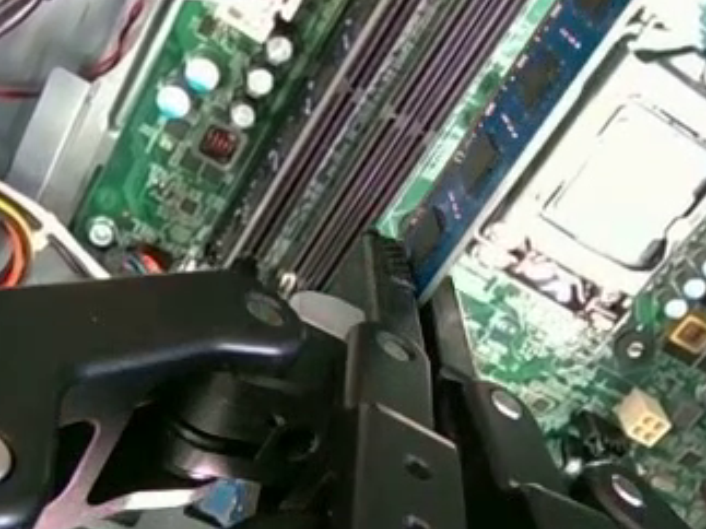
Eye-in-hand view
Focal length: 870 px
lens-to-pixel (110, 217) distance ... 23 centimeters
pixel (606, 132) camera distance ... 22 centimeters
pixel (156, 381) distance to camera ... 10 centimeters
pixel (510, 315) range from camera ... 25 centimeters
